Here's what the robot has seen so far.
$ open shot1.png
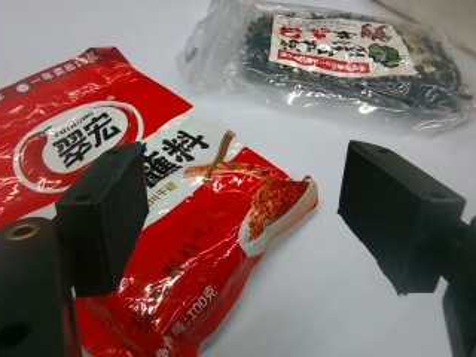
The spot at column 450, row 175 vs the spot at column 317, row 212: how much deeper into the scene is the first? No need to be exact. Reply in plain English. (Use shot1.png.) Looks like 4 centimeters.
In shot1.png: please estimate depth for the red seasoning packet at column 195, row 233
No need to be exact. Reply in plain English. The camera is 15 centimeters from the red seasoning packet at column 195, row 233.
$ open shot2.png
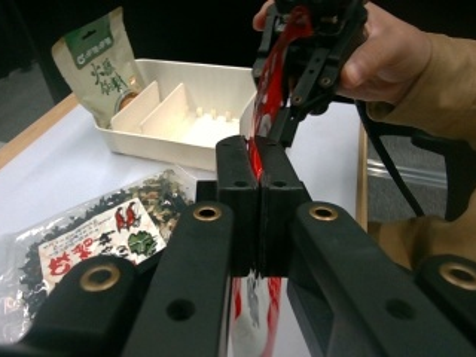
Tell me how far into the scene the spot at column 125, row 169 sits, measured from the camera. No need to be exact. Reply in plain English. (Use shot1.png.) Somewhere near 9 centimeters.
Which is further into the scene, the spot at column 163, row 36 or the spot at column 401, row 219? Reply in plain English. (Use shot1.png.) The spot at column 163, row 36 is further away.
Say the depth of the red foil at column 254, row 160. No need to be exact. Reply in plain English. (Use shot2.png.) Looks like 10 centimeters.
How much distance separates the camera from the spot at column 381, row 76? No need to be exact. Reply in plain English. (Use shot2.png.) 28 centimeters from the camera.
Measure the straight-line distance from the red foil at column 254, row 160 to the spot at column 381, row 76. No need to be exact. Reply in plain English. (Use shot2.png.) Looks like 22 centimeters.
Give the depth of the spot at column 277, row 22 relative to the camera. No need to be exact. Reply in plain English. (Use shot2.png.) The depth is 24 centimeters.
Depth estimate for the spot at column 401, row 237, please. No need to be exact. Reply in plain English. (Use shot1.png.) Depth: 8 centimeters.
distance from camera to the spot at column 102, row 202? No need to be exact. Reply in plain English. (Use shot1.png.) The camera is 7 centimeters from the spot at column 102, row 202.
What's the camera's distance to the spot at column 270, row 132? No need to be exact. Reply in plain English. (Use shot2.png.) That's 21 centimeters.
